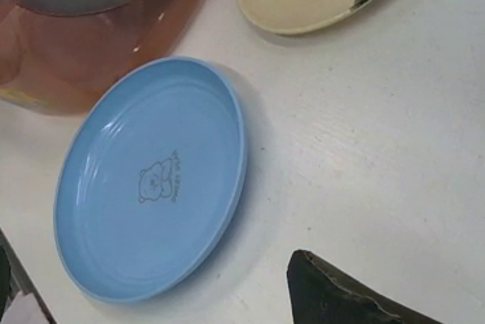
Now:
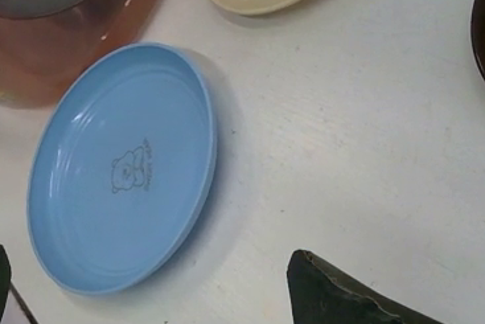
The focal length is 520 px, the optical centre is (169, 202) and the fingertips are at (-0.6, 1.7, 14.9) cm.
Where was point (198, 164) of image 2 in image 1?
[226, 179]
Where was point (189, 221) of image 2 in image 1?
[216, 235]
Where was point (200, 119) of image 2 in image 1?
[230, 134]
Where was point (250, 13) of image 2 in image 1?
[285, 33]
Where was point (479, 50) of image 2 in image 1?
out of view
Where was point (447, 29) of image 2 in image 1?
[483, 57]
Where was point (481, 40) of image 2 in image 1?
out of view
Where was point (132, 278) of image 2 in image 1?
[156, 288]
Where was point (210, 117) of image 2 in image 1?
[241, 132]
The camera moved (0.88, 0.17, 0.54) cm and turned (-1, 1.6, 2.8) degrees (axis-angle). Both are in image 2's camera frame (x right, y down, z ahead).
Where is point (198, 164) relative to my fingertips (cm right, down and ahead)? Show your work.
Match in image 1: (226, 179)
Lens distortion: small
With the camera's turn undone = (226, 179) rotated by (1, -1.6, -2.8) degrees = (210, 168)
Parallax in x = 210 − 198 = 12 px
Pixels from centre = 210 − 169 = 41 px
Depth = (focal length × move right − pixels from centre × move ahead) ÷ parallax = (520 × 0.88 − 41 × 0.54) ÷ 12 = (457.6 − 22.14) ÷ 12 = 435.46 ÷ 12 = 36.3 cm
Right of the camera = (x − centre x) × depth ÷ focal length = (198 − 169) × 36.3 ÷ 520 = 2.0 cm
Down from the camera = (y − centre y) × depth ÷ focal length = (164 − 202) × 36.3 ÷ 520 = -2.7 cm
From the fingertips = (right, down, depth) − fingertips = (2.0, -2.7, 36.3) − (-0.6, 1.7, 14.9) = (2.6, -4.4, 21.4) cm
If I closed now, would that point be between the fingertips? no
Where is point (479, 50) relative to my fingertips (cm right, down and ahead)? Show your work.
Match in image 1: out of view, so can't triangulate
Estimated depth ≈ 25.2 cm
Right of the camera ≈ 15.2 cm
Down from the camera ≈ -7.4 cm
From the fingertips = (right, down, depth) − fingertips = (15.2, -7.4, 25.2) − (-0.6, 1.7, 14.9) = (15.8, -9.1, 10.3) cm
If I closed now, would that point be between the fingertips? no
